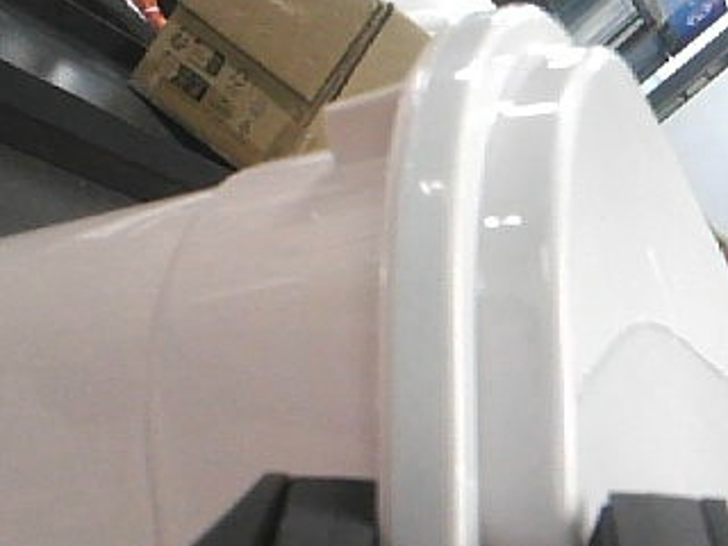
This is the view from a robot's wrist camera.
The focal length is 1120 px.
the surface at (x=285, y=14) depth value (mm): 1091
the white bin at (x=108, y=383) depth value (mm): 141
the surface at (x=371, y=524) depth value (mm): 100
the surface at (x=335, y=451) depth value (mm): 118
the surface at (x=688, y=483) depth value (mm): 137
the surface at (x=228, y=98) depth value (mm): 1111
